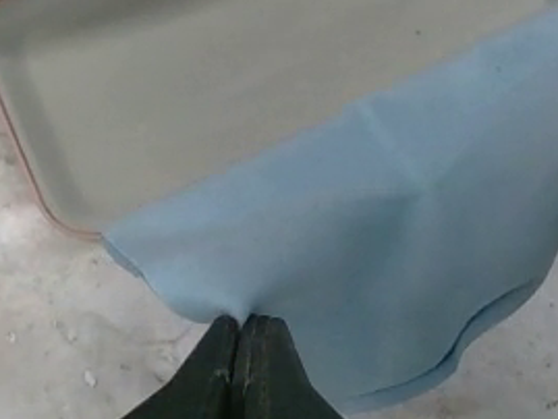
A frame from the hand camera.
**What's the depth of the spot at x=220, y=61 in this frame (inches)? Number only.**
8.9

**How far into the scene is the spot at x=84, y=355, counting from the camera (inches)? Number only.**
8.6

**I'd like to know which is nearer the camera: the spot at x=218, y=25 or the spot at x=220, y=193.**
spot at x=220, y=193

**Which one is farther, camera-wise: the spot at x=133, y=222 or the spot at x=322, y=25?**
spot at x=322, y=25

